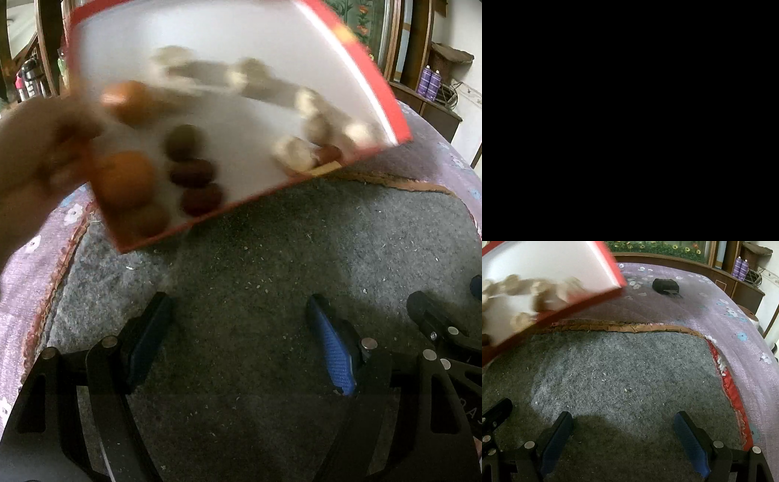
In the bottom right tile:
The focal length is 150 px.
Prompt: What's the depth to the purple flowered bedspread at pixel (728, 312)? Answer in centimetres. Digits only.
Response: 26

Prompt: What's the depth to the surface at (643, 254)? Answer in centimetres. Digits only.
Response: 97

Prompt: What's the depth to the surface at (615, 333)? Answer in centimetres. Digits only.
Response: 18

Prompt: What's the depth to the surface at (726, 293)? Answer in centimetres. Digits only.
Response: 104

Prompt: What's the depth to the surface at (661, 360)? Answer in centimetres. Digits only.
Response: 15

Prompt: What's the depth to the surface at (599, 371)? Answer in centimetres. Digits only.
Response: 14

